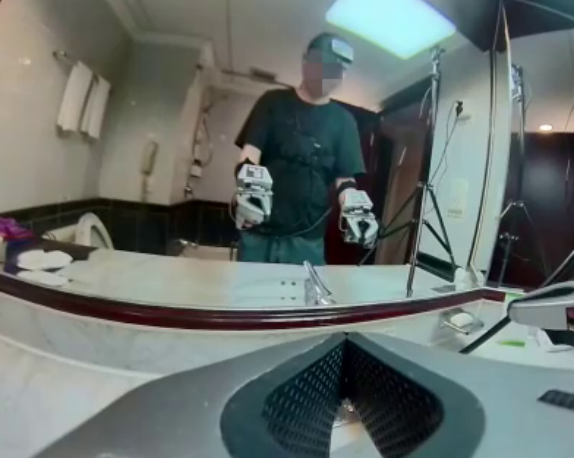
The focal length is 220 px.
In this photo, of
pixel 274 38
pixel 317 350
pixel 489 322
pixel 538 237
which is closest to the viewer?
pixel 317 350

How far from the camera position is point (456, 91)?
82.0 cm

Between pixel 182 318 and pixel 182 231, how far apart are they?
195.5 centimetres

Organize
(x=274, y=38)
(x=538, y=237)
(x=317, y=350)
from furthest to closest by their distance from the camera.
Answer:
1. (x=274, y=38)
2. (x=538, y=237)
3. (x=317, y=350)

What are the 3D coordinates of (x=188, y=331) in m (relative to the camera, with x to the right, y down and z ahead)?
(-0.152, 0.150, 0.316)

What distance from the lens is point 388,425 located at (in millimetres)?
66

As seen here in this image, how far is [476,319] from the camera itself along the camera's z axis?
37.1 cm

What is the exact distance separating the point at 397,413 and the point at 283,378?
1.80 inches

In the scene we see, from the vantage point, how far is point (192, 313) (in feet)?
1.03

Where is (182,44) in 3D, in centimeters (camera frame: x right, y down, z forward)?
(-87.7, -136.7, 137.8)

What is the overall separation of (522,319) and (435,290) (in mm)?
673

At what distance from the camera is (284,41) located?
139.9 centimetres

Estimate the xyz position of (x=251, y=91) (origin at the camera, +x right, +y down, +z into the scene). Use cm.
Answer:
(-42.9, -142.2, 213.0)

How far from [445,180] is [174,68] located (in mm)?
1992

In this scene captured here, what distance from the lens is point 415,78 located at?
146.9cm

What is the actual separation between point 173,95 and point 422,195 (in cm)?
177.8

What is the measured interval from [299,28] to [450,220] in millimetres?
1609

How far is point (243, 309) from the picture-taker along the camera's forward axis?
33.2 cm

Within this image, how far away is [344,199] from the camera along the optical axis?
0.73m

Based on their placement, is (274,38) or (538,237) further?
(274,38)

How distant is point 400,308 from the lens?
1.262 ft

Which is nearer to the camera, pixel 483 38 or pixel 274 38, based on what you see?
pixel 483 38

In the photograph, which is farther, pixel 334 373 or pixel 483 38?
pixel 483 38
